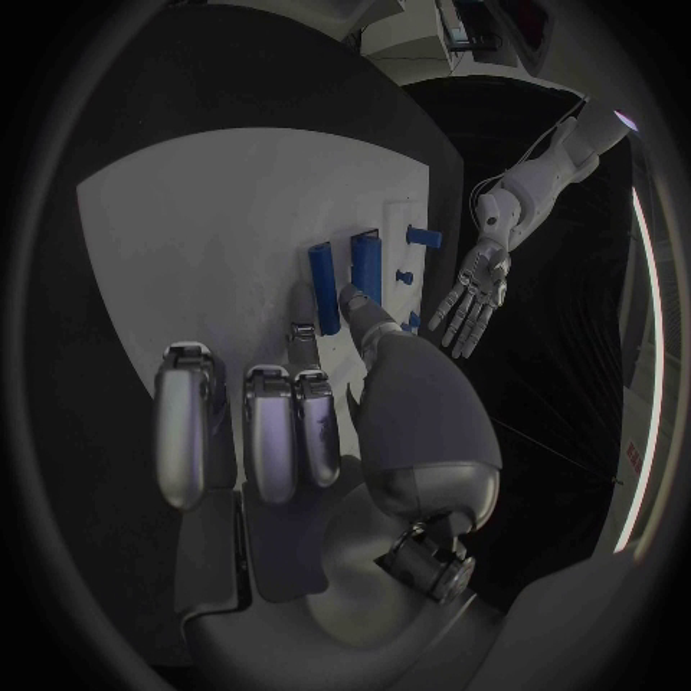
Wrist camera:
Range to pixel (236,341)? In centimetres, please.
Around 11.4 centimetres.
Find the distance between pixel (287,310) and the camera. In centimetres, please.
Roughly 13.9 centimetres.
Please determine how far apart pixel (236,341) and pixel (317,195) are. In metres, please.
The distance is about 0.103 metres.
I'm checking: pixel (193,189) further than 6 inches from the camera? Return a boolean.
False
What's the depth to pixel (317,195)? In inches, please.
Somewhere near 5.1 inches.
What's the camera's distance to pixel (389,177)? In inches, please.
Approximately 7.4 inches.
